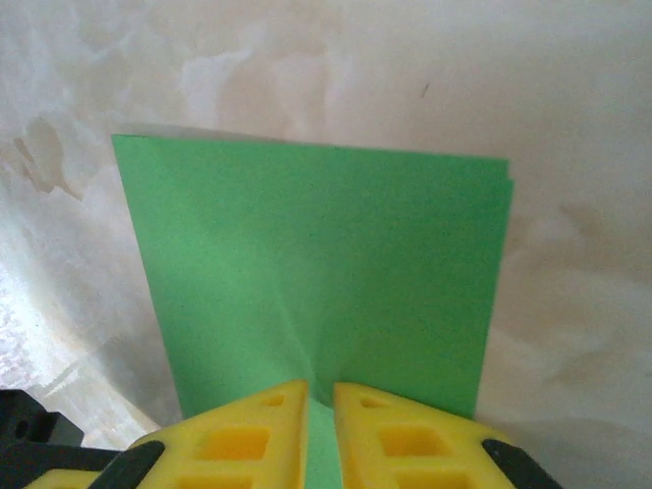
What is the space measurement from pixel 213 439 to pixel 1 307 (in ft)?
0.903

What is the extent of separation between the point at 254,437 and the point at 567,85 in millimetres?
72

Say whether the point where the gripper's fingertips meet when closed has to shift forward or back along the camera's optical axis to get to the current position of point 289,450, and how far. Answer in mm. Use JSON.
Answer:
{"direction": "back", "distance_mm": 32}

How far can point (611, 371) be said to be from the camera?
56mm

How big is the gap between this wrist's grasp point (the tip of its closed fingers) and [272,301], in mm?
27

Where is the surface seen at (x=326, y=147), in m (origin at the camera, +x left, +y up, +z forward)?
(0.000, 0.018, 0.070)

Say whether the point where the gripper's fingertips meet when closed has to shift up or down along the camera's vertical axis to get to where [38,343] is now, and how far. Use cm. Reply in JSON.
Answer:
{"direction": "down", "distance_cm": 2.2}

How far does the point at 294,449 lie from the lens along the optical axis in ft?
0.206

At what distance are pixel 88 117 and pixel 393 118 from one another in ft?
0.316

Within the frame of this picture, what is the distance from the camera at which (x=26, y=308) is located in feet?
0.739

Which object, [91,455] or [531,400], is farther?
[91,455]

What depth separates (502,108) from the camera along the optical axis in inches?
2.06

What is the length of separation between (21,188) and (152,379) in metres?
0.096

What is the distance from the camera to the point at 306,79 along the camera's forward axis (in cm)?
6.8

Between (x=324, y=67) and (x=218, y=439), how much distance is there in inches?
2.58

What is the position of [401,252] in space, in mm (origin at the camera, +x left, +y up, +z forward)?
(-13, -1, 69)

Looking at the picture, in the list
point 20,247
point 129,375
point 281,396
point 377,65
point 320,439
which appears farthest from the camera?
point 20,247

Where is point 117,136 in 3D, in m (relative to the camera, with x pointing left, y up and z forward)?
(0.056, 0.031, 0.107)

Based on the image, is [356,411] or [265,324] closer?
[356,411]

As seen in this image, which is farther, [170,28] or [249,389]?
[249,389]

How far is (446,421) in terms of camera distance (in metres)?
0.070

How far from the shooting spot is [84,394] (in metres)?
0.220

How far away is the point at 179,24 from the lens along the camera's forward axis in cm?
8.0

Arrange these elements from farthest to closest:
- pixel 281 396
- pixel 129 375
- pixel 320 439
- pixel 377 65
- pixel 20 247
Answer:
pixel 20 247 > pixel 129 375 > pixel 320 439 > pixel 281 396 > pixel 377 65

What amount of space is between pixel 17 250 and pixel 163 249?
0.445ft

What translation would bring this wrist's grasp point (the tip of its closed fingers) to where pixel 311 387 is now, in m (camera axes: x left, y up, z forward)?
(0.004, 0.002, 0.004)

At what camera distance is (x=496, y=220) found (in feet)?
0.189
